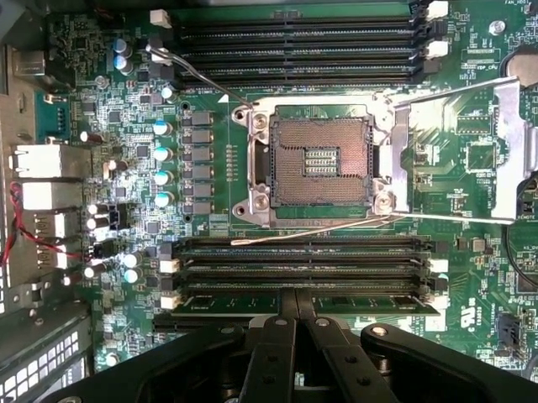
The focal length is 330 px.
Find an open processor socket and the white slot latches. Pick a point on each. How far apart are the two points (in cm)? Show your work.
Open processor socket: at (319, 159), depth: about 19.3 cm
White slot latches: at (435, 296), depth: about 17.8 cm
Gap in the image plane: about 9.8 cm
Depth gap = 19.3 - 17.8 = 1.5 cm
Straight-line distance = sqrt(gap in the image plane^2 + depth gap^2) = sqrt(9.8^2 + 1.5^2) = 9.9 cm
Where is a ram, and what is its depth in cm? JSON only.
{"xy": [371, 303], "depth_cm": 17.8}
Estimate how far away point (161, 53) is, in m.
0.173
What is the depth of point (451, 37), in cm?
18.7
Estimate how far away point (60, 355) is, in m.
0.179
